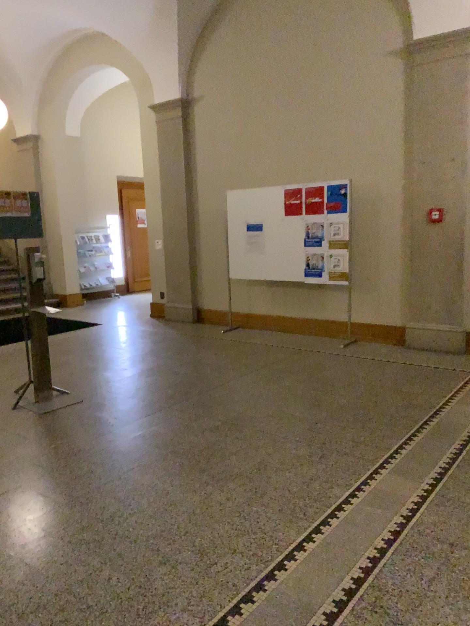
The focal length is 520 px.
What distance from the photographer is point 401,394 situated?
14.0 feet

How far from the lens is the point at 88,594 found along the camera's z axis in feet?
6.88

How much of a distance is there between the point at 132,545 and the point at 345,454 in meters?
1.45

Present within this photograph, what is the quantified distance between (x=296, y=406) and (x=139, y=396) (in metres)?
1.36

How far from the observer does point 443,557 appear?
2.25 m

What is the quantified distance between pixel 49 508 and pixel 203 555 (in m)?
0.94

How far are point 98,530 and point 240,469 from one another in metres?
0.93

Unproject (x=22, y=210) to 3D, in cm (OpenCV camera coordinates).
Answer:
(-183, -83, 450)

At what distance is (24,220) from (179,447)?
8.10ft

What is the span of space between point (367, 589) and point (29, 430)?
2.72 meters

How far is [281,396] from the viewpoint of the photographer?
14.4 feet

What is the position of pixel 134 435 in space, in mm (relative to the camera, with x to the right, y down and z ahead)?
(-703, 915, 3682)

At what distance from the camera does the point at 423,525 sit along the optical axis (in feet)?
8.11

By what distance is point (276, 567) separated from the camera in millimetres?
2223

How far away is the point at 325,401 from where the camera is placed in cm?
422

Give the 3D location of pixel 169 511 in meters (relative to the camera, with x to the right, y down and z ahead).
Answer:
(-0.34, 1.06, 2.69)

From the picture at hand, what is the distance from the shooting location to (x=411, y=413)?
3865 mm

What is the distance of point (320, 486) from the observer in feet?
9.43
